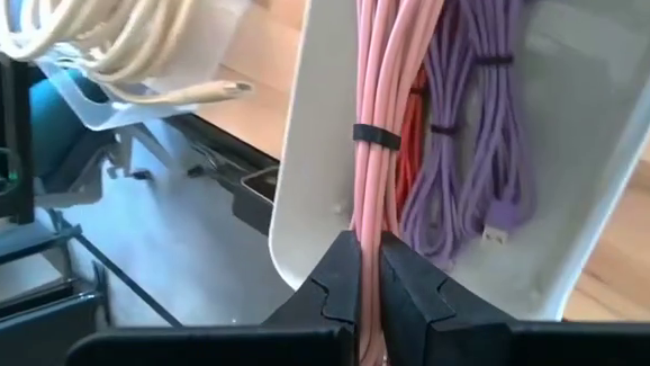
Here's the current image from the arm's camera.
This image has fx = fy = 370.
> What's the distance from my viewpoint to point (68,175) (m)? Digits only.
1.24
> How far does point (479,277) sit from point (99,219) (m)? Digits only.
2.42
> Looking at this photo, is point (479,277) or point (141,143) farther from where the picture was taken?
point (141,143)
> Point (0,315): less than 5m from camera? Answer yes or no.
Yes
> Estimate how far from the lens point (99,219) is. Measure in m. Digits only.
2.17
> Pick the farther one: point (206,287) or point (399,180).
point (206,287)
